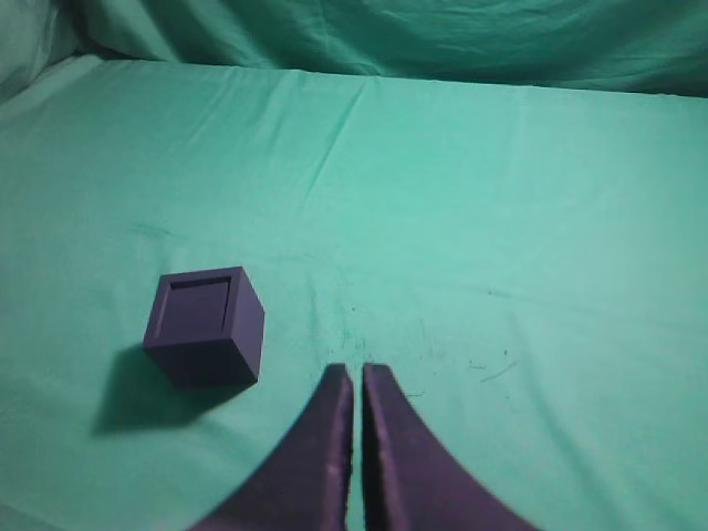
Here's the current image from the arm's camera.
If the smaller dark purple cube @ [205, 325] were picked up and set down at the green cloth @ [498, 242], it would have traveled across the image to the right.
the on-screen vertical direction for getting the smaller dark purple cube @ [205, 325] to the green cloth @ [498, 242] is up
